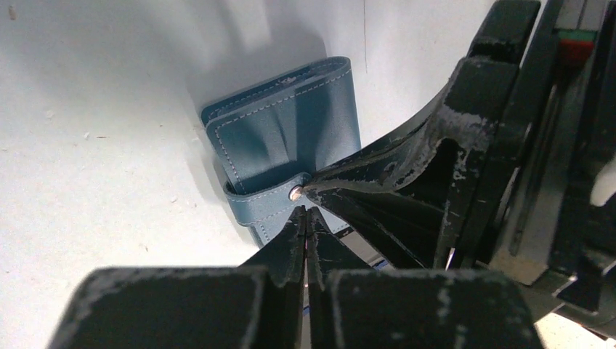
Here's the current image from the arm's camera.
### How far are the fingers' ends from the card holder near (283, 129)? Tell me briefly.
That's about 4.2 cm.

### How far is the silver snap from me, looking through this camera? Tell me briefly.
I'd say 16.7 cm.

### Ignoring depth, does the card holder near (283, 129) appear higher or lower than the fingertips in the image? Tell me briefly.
In the image, the card holder near (283, 129) appears higher than the fingertips.

